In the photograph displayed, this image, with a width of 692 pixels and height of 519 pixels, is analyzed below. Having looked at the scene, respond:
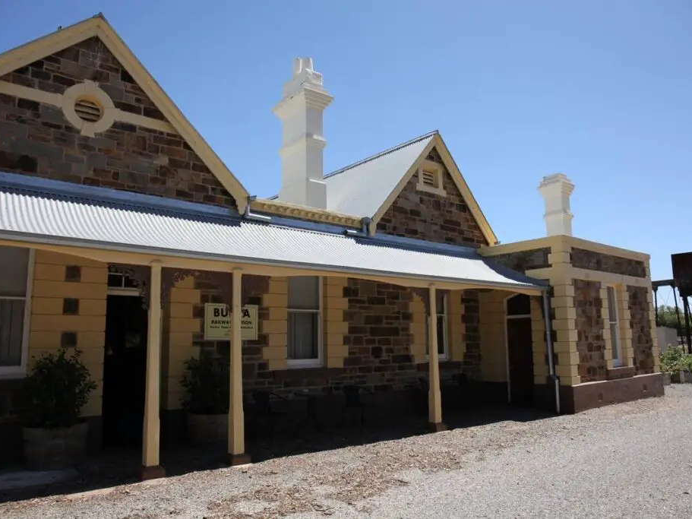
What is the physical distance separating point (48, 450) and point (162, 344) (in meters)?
2.31

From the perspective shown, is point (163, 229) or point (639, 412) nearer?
point (163, 229)

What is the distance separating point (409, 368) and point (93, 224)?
6773 millimetres

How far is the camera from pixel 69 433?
6.59 m

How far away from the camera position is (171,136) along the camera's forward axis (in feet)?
27.4

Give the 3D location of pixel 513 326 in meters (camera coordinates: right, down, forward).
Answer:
(3.61, 1.44, 12.46)

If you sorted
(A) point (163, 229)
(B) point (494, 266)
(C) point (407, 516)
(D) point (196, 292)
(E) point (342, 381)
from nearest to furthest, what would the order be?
(C) point (407, 516)
(A) point (163, 229)
(D) point (196, 292)
(E) point (342, 381)
(B) point (494, 266)

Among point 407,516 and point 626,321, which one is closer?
point 407,516

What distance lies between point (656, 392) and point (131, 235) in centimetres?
1241

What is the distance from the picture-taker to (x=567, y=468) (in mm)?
6538

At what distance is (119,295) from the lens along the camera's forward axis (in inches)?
326

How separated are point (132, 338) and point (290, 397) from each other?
8.72 ft

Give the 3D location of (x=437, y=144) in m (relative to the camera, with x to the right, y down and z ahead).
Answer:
(1.98, -2.49, 12.55)

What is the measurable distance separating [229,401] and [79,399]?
1.82 metres

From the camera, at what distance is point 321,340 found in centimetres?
1006

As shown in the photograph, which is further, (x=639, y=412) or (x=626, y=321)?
(x=626, y=321)

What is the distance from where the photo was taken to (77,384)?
6.86 meters

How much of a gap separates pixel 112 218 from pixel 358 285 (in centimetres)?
485

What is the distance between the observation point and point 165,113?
8267 millimetres

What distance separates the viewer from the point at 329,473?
20.8ft

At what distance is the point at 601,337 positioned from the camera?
12121 millimetres

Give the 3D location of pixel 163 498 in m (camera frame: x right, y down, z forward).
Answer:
(-1.71, 2.24, 5.37)

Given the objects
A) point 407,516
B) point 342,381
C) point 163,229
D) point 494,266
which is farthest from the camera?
point 494,266
